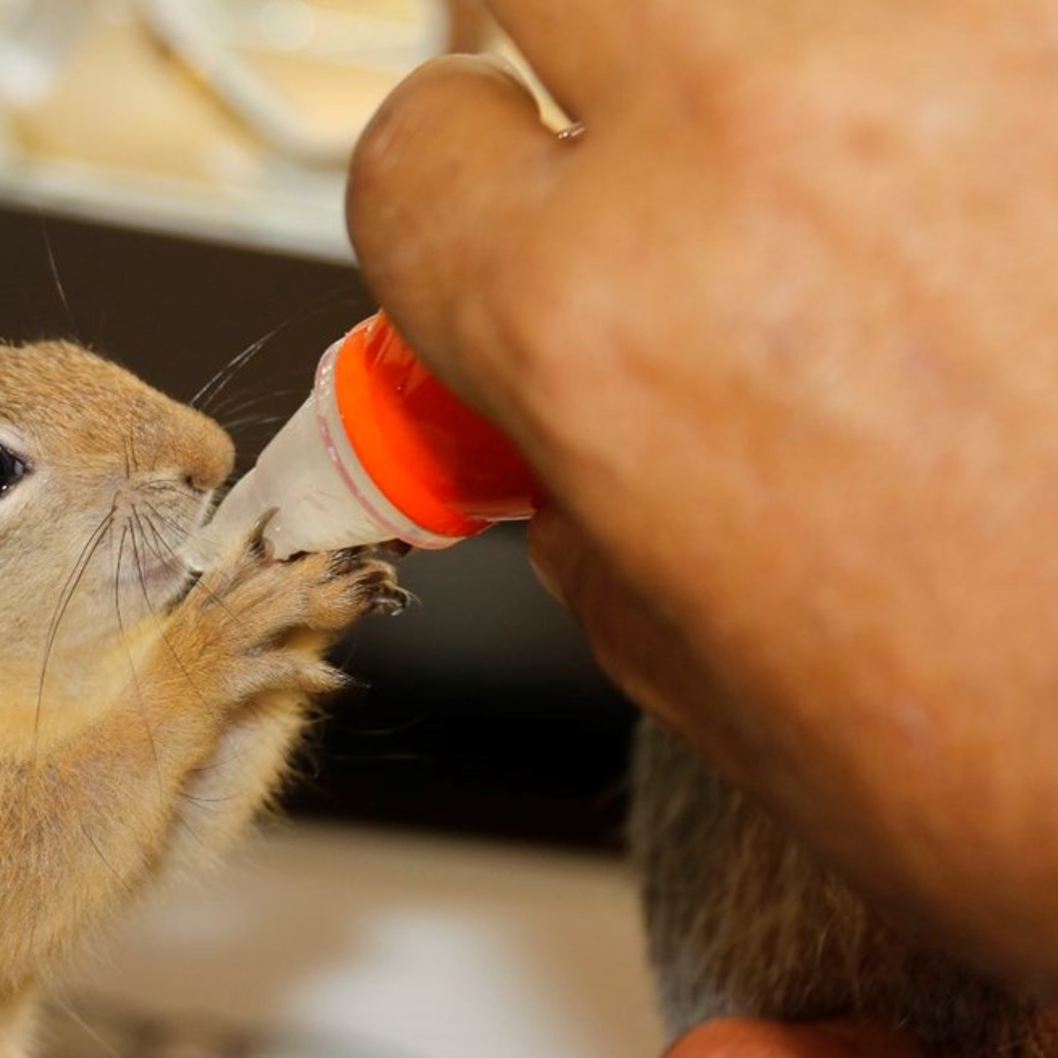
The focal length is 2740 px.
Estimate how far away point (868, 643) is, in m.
0.215
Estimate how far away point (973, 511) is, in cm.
21.1
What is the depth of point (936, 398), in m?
0.213
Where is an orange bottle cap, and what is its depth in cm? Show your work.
Location: (424, 438)
Endpoints: (340, 341), (498, 520)
Span in the image = √((498 - 340)² + (520 - 341)²) = 239 px
Real span ≈ 2.3 cm
Depth = focal length · real span / span in the image = 2740 · 2.3 / 239 = 26.4 cm
